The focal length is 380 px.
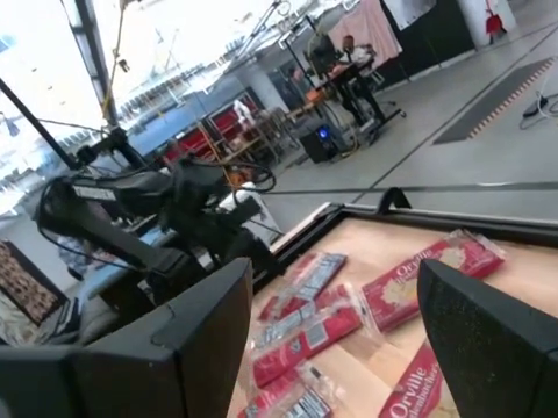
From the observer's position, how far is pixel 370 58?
4926 mm

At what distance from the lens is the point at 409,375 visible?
34.8 centimetres

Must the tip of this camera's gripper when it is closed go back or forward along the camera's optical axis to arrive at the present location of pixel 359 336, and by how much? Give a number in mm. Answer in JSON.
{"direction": "forward", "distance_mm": 356}

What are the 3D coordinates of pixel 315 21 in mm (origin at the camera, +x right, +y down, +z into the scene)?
(499, -2532, 5080)

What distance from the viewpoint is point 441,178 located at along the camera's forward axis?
10.033 feet

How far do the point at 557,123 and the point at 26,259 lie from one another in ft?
19.165

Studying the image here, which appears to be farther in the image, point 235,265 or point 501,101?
point 501,101

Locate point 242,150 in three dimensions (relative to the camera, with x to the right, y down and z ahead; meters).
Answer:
(-0.524, -0.856, 5.583)

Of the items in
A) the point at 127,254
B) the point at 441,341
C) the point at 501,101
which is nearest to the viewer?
the point at 441,341

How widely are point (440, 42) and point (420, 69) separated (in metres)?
0.461

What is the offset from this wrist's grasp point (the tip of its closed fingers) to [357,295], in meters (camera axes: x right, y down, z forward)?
(0.095, 0.104, 0.425)

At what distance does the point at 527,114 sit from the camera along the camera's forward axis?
3122 millimetres

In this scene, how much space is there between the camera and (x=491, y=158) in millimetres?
2872

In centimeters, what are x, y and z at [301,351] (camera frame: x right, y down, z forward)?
(3.0, 18.7, 49.5)

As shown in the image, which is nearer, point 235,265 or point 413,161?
point 235,265

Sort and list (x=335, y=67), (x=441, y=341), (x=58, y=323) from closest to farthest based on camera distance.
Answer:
(x=441, y=341), (x=58, y=323), (x=335, y=67)

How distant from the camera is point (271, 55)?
5329mm

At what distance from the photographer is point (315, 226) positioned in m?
0.876

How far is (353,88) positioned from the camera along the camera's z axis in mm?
5341

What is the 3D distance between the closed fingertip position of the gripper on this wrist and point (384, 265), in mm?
493

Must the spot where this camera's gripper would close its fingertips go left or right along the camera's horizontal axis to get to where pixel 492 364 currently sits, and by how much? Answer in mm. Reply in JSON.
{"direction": "right", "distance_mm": 23}

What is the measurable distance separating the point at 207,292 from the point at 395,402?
1.043 feet

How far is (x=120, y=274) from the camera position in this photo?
1061 millimetres

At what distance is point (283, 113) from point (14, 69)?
3.174 m

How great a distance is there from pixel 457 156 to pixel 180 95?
3.501 m

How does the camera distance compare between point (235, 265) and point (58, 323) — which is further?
point (58, 323)

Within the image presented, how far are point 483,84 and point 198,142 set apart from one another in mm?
3717
